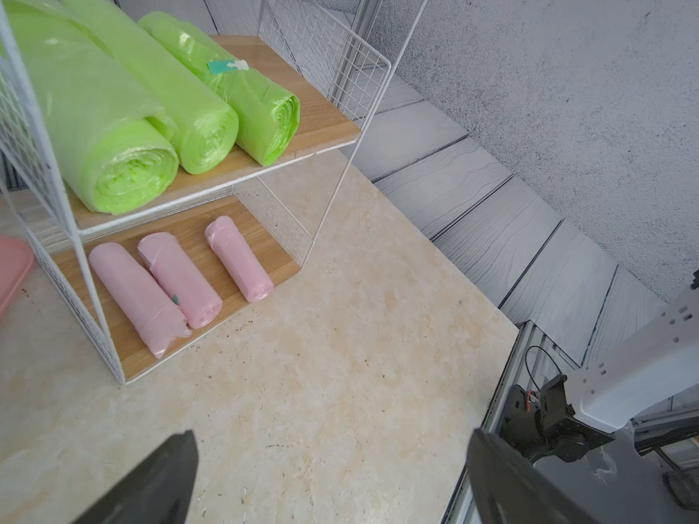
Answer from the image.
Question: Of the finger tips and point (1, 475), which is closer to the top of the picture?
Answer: the finger tips

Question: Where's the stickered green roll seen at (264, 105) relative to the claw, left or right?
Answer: left

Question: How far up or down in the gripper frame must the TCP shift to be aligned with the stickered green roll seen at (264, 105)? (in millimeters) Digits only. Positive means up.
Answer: +92

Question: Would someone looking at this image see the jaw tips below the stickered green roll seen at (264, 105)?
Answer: yes

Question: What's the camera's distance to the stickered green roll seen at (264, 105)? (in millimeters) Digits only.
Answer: 215

